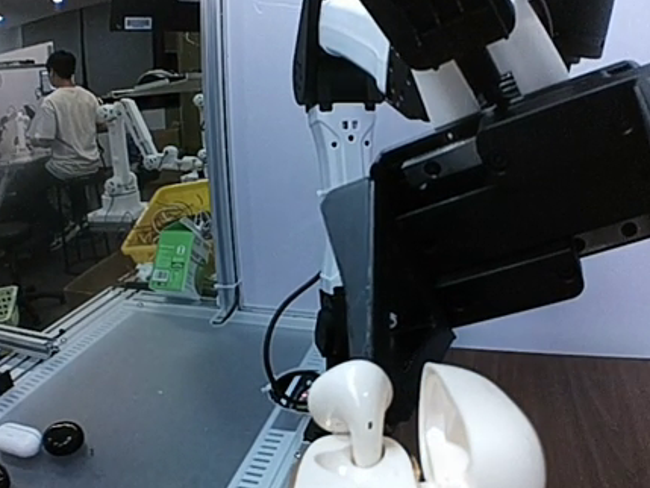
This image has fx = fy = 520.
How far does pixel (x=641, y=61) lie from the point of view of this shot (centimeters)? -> 57.8 cm
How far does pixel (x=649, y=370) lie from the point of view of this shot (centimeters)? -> 60.4 cm
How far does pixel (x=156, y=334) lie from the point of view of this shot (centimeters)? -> 76.4 cm
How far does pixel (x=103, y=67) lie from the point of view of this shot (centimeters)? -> 375.1 cm
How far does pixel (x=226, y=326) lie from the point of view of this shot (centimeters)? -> 78.3 cm
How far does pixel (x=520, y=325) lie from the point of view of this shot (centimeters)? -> 70.0 cm
